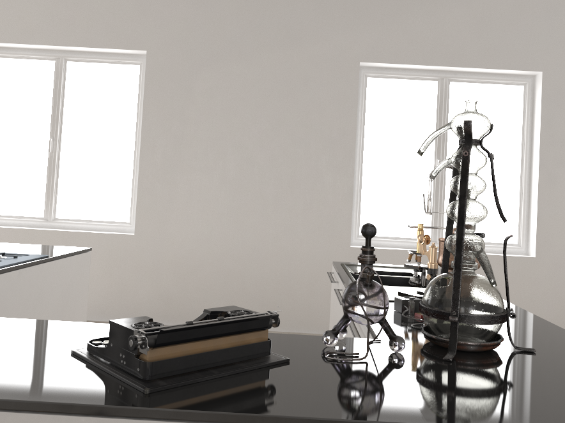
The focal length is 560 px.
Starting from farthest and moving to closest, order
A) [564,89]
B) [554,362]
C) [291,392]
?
[564,89] > [554,362] > [291,392]

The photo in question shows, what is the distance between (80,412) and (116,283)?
4.63 m

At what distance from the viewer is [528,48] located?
5.27 metres

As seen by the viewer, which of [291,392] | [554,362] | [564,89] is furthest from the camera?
[564,89]

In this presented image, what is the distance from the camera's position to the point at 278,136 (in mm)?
5354

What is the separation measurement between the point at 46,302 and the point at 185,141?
2.75 meters

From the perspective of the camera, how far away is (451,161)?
1.50 metres

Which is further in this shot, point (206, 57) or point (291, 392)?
point (206, 57)

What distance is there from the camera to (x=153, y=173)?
5393mm

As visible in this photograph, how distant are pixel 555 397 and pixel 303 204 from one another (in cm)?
427

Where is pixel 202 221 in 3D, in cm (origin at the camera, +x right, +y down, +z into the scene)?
(-75, 9, 539)

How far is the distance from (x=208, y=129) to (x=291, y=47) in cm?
112

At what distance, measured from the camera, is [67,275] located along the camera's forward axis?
10.2 feet

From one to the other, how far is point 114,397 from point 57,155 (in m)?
5.04

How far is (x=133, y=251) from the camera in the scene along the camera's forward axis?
5.41 metres

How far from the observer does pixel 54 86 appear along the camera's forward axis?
5577 millimetres

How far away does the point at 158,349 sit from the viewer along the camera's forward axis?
3.63 ft

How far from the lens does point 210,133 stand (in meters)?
5.37

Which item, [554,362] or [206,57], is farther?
[206,57]

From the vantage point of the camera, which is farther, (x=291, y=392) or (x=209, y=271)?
(x=209, y=271)

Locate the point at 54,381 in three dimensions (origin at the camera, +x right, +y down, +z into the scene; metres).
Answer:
(-0.42, 0.31, 1.07)

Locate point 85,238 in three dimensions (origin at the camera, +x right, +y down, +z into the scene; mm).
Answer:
(-1870, 257, 5423)

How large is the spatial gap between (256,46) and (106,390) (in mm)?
4702
